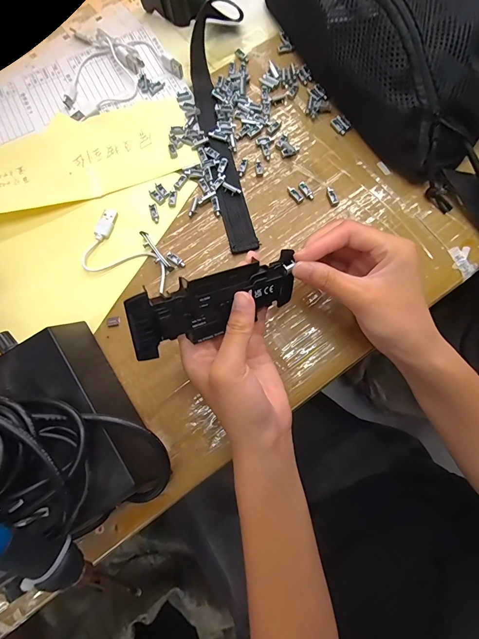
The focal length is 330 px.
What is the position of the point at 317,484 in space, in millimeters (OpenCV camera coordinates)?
(96, 203, 406)

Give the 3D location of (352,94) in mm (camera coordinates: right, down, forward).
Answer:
(103, -205, 302)

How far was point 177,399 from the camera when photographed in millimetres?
267

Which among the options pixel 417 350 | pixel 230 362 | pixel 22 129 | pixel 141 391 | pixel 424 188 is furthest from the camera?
pixel 22 129

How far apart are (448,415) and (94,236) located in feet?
1.098

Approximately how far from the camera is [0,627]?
23.1 centimetres

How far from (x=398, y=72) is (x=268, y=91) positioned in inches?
5.00

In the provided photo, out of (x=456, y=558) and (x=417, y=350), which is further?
(x=456, y=558)

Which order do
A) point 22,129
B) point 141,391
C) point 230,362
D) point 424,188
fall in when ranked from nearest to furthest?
point 230,362 → point 141,391 → point 424,188 → point 22,129

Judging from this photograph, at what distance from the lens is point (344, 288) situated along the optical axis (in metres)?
0.229

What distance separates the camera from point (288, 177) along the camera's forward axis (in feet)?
1.025

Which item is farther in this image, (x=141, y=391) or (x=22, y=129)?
(x=22, y=129)

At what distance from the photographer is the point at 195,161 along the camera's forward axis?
1.043 feet

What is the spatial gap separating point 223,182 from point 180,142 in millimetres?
64

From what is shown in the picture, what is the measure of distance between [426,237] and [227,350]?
21.4 cm

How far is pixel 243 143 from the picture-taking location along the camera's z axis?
0.325m

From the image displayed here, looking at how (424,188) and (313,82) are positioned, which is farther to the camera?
(313,82)

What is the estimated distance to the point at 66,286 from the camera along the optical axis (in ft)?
0.946

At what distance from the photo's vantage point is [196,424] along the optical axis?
0.855 ft

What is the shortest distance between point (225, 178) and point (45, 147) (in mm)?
183

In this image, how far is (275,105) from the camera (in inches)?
13.17

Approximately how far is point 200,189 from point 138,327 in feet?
0.571

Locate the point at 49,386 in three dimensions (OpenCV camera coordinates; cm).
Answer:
(-12.4, 4.4, 21.7)
